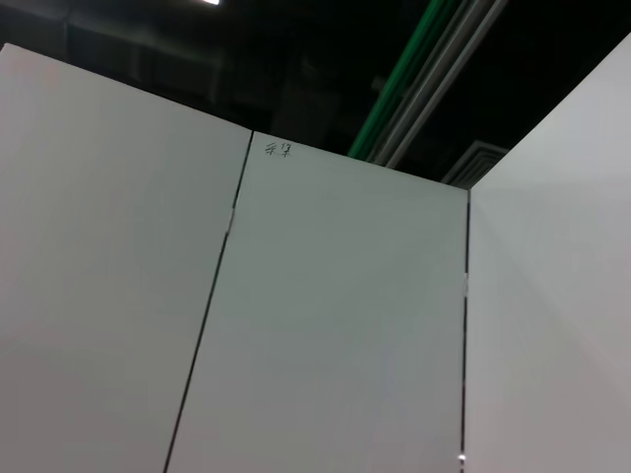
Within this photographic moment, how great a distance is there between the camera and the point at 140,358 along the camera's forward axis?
0.745 meters

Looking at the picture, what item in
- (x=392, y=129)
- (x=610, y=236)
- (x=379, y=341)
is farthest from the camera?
(x=392, y=129)

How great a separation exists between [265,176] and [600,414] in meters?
0.547

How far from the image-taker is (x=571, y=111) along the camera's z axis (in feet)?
2.593

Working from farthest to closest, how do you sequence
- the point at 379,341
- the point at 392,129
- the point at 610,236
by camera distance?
the point at 392,129
the point at 379,341
the point at 610,236

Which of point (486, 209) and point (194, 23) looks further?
point (194, 23)

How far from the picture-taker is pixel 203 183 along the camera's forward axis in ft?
2.852

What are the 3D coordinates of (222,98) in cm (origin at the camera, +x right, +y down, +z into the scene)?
(-41.1, -57.7, 246.7)

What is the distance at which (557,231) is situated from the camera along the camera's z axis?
2.441 ft

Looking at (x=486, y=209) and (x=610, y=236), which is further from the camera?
(x=486, y=209)

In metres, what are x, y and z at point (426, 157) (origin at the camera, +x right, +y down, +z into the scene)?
(0.439, -0.341, 2.517)

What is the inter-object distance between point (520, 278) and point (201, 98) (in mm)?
1962

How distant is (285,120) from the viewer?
2.497 meters

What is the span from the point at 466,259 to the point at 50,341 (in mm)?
600

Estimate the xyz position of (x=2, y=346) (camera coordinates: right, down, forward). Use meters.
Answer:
(-0.376, 0.128, 0.710)

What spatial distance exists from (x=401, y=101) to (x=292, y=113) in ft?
1.655

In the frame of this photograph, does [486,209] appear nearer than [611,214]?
No

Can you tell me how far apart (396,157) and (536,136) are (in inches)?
58.88

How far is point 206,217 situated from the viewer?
2.785 ft

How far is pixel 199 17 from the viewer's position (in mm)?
2228

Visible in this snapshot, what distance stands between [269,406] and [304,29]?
1710mm

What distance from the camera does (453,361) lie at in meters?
0.856

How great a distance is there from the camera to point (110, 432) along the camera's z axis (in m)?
0.705
